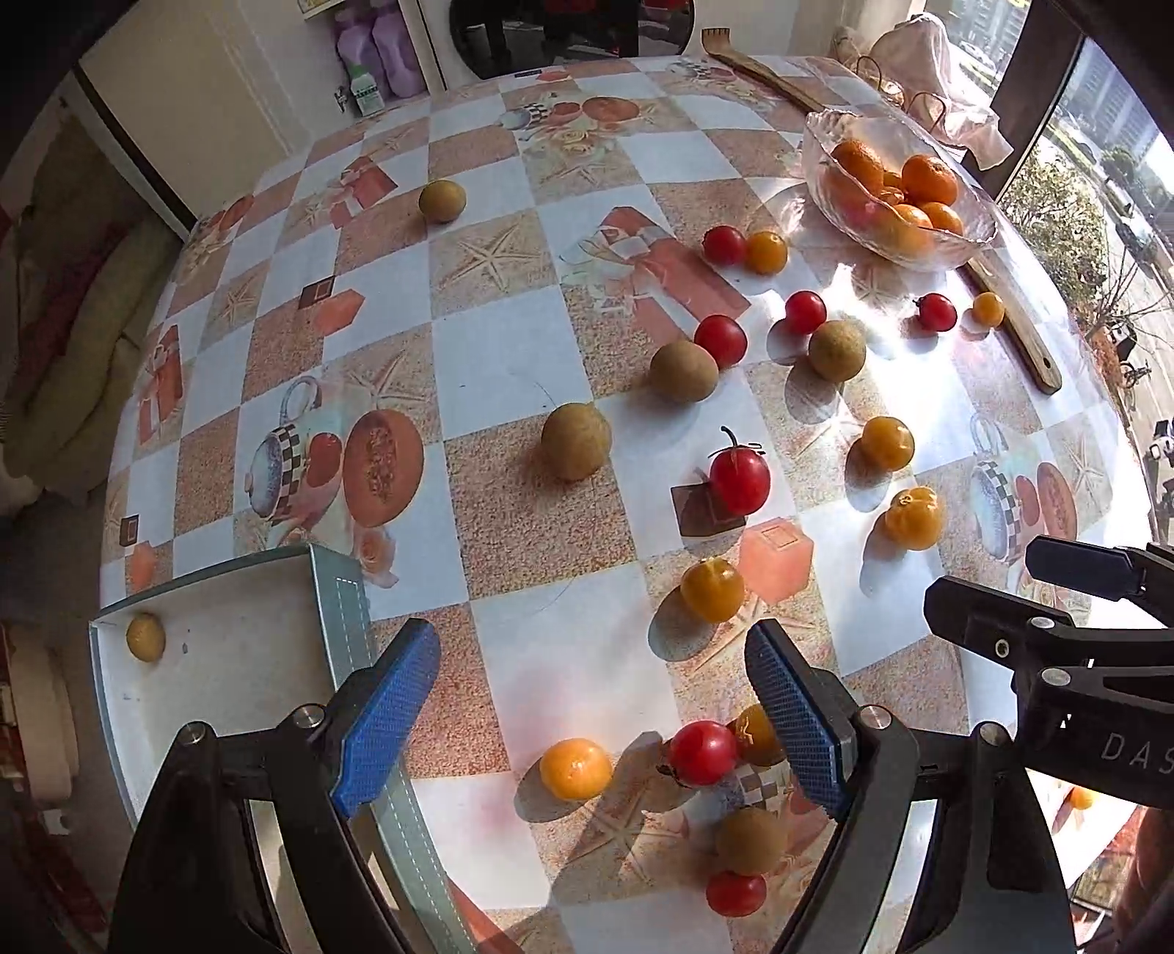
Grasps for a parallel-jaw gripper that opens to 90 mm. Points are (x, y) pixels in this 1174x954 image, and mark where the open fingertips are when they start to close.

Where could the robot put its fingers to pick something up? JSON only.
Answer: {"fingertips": [[688, 445], [783, 525]]}

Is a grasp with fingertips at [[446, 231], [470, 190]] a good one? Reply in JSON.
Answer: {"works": true}

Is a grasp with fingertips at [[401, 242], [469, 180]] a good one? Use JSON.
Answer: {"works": true}

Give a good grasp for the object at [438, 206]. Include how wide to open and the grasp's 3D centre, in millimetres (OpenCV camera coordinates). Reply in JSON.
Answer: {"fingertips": [[393, 222], [506, 197]], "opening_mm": 71, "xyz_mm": [-83, -168, 212]}

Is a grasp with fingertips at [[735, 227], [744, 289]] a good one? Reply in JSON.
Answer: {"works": true}

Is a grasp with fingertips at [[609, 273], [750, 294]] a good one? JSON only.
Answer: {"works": false, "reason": "misses"}

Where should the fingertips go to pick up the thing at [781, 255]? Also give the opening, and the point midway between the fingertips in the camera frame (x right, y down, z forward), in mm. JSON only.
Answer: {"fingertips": [[679, 241], [806, 270]], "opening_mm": 65, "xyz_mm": [74, -121, 189]}

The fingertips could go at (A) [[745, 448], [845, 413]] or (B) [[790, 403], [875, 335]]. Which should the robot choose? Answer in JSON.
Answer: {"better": "B", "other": "misses"}

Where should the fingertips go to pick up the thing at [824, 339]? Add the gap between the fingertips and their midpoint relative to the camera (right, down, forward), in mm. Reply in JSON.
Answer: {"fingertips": [[768, 360], [886, 362]], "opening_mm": 61, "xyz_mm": [104, -61, 170]}

